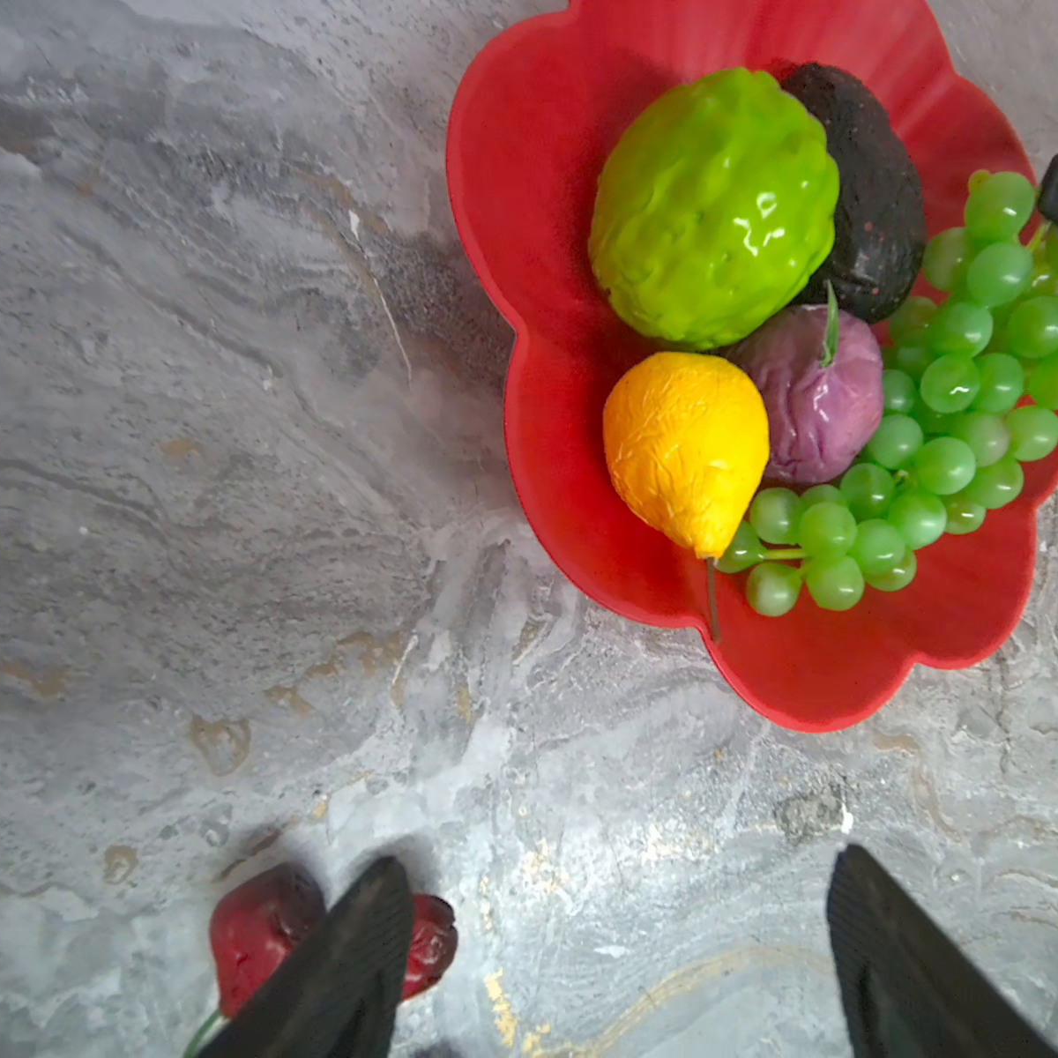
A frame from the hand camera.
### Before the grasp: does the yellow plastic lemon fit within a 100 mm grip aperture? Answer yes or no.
yes

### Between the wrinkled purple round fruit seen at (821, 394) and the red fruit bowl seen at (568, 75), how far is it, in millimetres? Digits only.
114

